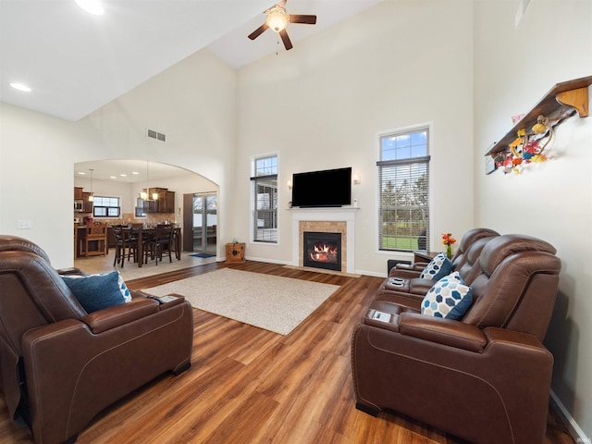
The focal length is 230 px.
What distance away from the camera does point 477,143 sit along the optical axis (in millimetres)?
3789

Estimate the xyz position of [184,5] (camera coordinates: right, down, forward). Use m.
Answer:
(-0.89, -1.73, 1.81)

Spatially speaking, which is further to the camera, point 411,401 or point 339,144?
point 339,144

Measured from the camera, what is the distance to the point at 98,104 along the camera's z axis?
328 centimetres

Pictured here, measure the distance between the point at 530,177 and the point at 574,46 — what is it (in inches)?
37.5

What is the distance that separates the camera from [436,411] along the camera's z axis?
4.07 ft

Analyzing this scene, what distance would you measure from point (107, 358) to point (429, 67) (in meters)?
6.13

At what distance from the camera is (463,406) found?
1178mm

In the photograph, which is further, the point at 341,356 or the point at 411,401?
the point at 341,356

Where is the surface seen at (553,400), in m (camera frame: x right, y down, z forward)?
(1.73, 1.19, 1.52)

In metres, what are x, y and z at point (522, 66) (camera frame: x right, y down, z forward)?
(2.26, -1.56, 2.27)

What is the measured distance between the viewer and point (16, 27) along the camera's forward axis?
1.91 m

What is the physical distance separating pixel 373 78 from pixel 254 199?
4.17 m

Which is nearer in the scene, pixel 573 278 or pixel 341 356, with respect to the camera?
pixel 573 278

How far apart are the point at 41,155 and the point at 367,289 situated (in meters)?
5.68

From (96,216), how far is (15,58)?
9.04 m

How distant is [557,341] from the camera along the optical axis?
1.52 meters

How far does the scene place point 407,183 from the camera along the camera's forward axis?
4633 millimetres

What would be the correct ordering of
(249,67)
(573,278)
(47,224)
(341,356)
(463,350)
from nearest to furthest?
(463,350) → (573,278) → (341,356) → (47,224) → (249,67)

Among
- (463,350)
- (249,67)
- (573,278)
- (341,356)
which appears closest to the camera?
(463,350)

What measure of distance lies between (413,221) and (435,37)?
11.7 feet

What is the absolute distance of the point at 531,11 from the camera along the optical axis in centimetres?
211

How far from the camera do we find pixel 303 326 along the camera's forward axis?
8.59 ft
